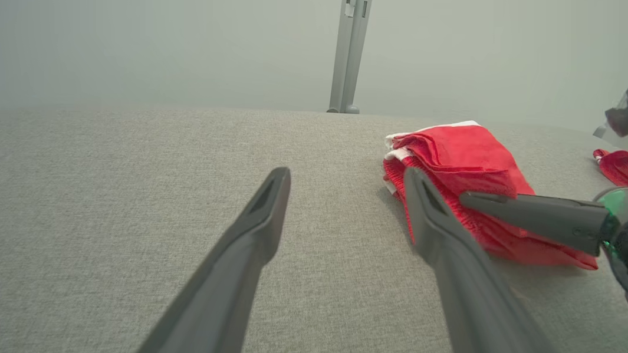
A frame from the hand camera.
less depth (the spot at column 170, row 212 vs the grey metal post at column 349, row 35):
The spot at column 170, row 212.
distant one of the spot at column 490, row 42, the spot at column 562, row 141:
The spot at column 490, row 42.
the spot at column 175, row 185 camera range:
270 millimeters.
